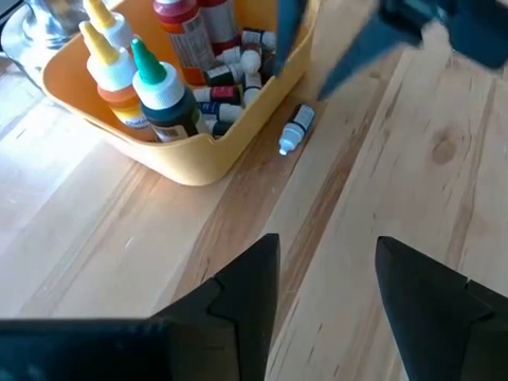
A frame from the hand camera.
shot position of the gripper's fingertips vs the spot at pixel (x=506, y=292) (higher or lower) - higher
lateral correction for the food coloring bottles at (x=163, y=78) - left 9.6 centimetres
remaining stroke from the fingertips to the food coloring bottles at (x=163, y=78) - 12.4 centimetres
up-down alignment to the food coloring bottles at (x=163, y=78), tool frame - up 5.0 centimetres
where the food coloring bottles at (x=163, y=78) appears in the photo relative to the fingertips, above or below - above
